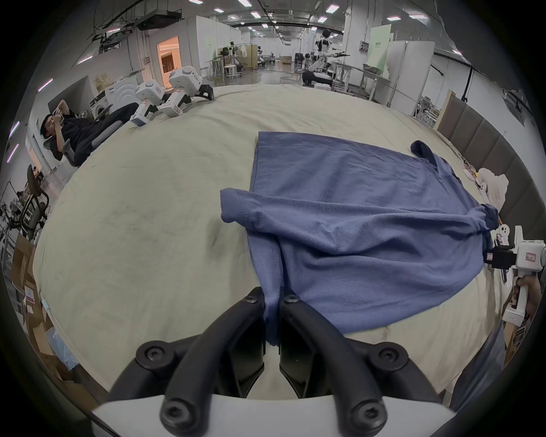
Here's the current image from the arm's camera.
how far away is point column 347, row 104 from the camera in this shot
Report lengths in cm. 52.7
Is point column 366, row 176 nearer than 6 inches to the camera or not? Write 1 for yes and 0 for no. 0
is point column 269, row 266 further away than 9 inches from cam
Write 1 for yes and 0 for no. 0
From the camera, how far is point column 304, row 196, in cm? 19.6
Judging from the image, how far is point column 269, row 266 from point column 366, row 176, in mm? 215
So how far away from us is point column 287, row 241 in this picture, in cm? 15.0
